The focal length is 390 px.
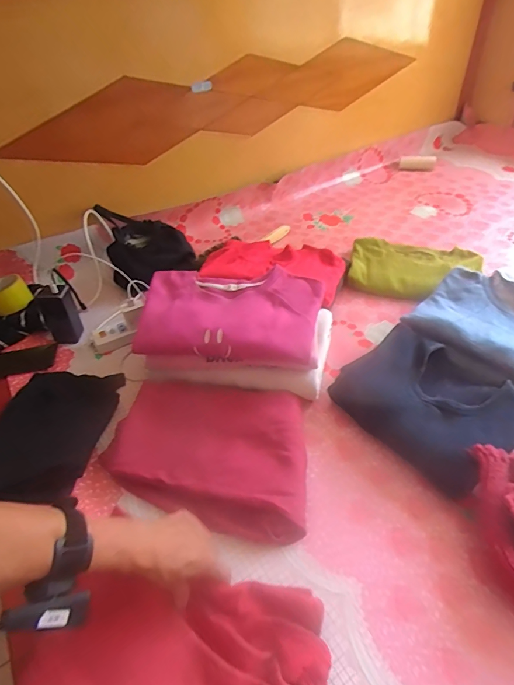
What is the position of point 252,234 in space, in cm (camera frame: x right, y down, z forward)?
(-1.6, -34.0, 123.7)

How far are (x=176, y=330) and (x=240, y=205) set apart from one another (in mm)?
722

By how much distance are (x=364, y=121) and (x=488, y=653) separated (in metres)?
1.528

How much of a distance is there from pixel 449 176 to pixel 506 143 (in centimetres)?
38.0

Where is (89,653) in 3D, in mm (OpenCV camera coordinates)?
(-182, 337, 427)

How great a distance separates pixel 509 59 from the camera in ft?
4.835

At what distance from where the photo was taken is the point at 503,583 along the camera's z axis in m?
0.517

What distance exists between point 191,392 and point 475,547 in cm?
50.2

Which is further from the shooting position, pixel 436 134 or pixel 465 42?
pixel 436 134

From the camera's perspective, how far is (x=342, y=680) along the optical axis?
0.454 metres

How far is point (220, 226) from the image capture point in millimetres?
1282

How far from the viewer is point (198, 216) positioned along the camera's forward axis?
47.86 inches

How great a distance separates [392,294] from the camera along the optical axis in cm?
96.5

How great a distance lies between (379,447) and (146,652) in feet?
1.447

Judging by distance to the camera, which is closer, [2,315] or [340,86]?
[2,315]

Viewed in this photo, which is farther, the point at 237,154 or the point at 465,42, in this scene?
the point at 465,42

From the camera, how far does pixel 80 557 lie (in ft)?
1.192

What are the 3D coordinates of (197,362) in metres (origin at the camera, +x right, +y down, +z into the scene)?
(-0.109, 0.037, 0.724)

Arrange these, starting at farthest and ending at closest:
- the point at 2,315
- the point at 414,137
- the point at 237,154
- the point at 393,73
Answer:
1. the point at 414,137
2. the point at 393,73
3. the point at 237,154
4. the point at 2,315

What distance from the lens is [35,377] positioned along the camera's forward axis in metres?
0.784

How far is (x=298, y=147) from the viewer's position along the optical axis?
1337 mm

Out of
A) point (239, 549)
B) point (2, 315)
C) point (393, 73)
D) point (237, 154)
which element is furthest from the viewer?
point (393, 73)

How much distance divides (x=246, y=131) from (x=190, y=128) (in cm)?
20.2
